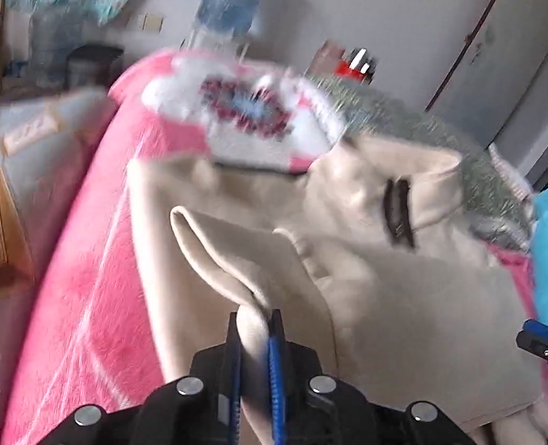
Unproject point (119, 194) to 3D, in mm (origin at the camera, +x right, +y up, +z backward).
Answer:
(-108, 21, -211)

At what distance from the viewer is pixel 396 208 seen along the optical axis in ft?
1.041

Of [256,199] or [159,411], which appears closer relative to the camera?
[159,411]

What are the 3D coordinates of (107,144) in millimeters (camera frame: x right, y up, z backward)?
(-143, 70, -254)

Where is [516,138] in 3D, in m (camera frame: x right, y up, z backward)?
(1.925, 0.692, -2.011)

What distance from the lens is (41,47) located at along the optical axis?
1.091m

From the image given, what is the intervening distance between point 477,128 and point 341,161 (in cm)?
221.8

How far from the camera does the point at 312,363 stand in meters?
0.084

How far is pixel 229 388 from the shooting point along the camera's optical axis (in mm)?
72

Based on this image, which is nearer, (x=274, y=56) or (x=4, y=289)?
(x=4, y=289)

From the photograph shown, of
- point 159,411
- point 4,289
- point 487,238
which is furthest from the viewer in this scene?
point 487,238

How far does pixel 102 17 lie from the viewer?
3.904 feet

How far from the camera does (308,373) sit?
8.0cm

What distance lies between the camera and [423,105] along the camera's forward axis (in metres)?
1.814

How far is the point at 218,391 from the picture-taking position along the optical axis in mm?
71

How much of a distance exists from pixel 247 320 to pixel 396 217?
0.831ft

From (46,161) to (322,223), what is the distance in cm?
24.0

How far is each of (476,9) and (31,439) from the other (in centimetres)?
222.5

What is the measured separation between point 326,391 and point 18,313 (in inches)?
7.23

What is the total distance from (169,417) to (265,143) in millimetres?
305

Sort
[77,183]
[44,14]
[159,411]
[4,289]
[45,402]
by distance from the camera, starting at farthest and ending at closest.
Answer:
1. [44,14]
2. [77,183]
3. [4,289]
4. [45,402]
5. [159,411]

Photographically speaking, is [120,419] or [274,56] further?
[274,56]

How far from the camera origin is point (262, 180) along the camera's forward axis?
0.932 ft
